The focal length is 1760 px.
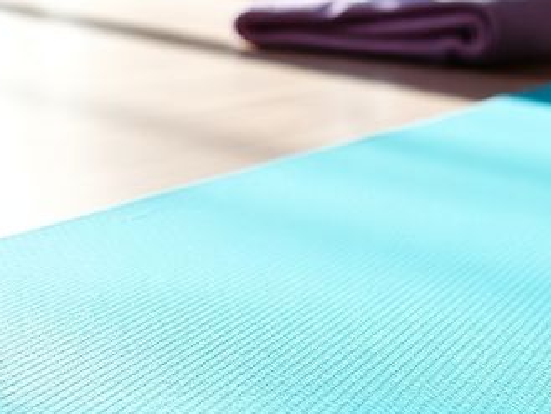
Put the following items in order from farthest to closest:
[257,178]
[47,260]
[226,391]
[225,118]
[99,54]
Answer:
[99,54] > [225,118] > [257,178] > [47,260] > [226,391]

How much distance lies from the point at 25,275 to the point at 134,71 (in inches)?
38.4

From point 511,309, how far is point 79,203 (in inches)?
14.3

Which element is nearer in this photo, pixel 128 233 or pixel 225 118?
pixel 128 233

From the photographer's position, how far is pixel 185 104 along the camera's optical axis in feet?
5.62

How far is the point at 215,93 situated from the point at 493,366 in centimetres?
98

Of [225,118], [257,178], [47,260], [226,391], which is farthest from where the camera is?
[225,118]

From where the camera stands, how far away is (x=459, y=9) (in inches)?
83.2

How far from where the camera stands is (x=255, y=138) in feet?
5.05

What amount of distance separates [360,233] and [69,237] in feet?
0.62

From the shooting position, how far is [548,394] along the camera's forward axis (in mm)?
821

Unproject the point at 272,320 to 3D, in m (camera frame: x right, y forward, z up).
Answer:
(0.00, 0.92, -0.06)

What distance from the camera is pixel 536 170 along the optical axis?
1425 millimetres

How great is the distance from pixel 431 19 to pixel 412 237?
3.37 feet

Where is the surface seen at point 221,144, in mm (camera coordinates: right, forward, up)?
(-45, 1493, 52)

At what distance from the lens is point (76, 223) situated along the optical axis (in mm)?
1134

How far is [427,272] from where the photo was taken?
105 cm

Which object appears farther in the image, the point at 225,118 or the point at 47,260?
the point at 225,118

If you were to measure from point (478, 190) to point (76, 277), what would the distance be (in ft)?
1.40

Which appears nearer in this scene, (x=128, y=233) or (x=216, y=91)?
(x=128, y=233)

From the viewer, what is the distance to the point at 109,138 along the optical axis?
1.49m

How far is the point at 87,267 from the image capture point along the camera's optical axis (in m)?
1.01

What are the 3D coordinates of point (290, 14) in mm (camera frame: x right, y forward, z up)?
(19, 2222, 242)
